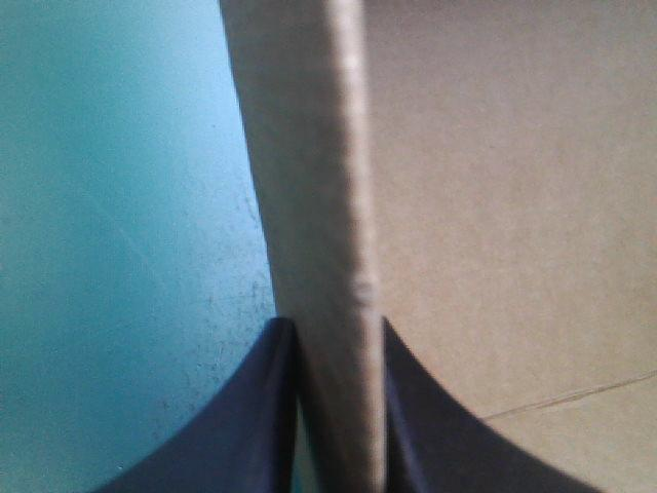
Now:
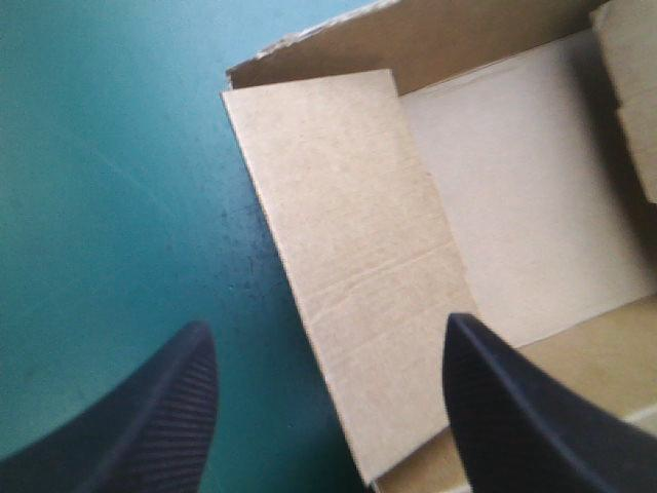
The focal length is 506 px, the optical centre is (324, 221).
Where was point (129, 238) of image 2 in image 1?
[122, 304]
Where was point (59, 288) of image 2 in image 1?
[47, 335]
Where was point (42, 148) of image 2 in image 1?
[74, 214]
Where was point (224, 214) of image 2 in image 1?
[210, 299]
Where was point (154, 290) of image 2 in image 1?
[130, 354]
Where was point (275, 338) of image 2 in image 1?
hidden
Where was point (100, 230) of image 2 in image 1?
[99, 291]
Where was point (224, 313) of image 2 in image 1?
[186, 389]
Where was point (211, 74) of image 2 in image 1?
[230, 184]
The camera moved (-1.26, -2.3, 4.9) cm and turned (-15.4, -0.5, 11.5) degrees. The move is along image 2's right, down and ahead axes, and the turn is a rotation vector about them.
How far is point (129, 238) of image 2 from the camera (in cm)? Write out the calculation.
Match in image 1: (122, 304)
Lens distortion: small
Without the rotation = (122, 304) rotated by (15.4, 0.5, -11.5) degrees = (137, 205)
Disparity in y = 205 - 238 = -33 px
Pixels from centre = 205 - 221 = -16 px
Depth = (focal length * move down - pixels from centre * move ahead) / disparity = (506 * (-2.3) - (-16) * 4.9) / (-33) = (-1163.8 - (-78.4)) / (-33) = -1085.4 / (-33) = 32.9 cm
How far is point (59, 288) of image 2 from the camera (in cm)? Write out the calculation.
Match in image 1: (47, 335)
Lens distortion: small
Without the rotation = (47, 335) rotated by (15.4, 0.5, -11.5) degrees = (77, 248)
Disparity in y = 248 - 288 = -40 px
Pixels from centre = 248 - 221 = 27 px
Depth = (focal length * move down - pixels from centre * move ahead) / disparity = (506 * (-2.3) - 27 * 4.9) / (-40) = (-1163.8 - 132.3) / (-40) = -1296.1 / (-40) = 32.4 cm
